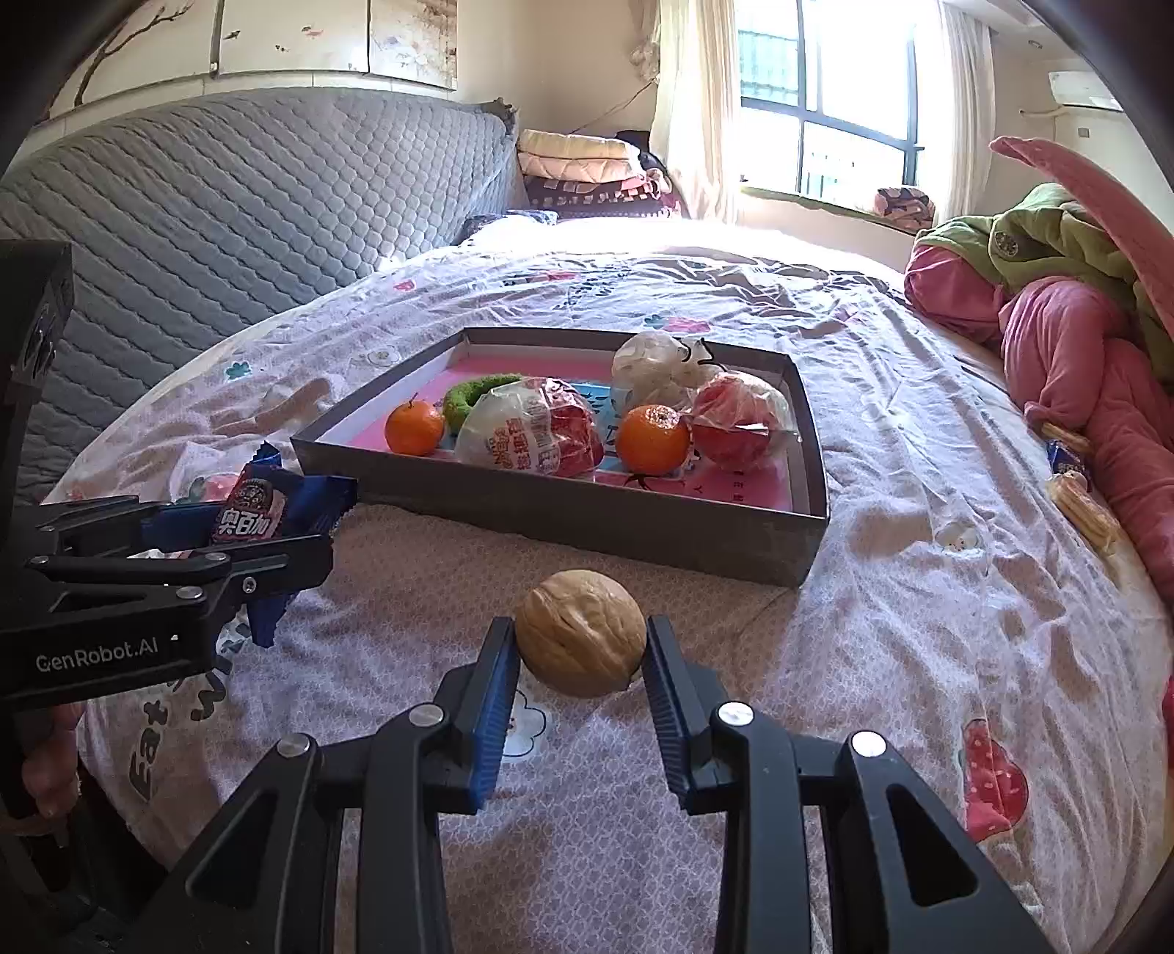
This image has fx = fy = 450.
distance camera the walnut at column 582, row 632 It's 10.0cm away.
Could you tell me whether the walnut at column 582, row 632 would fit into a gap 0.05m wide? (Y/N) Y
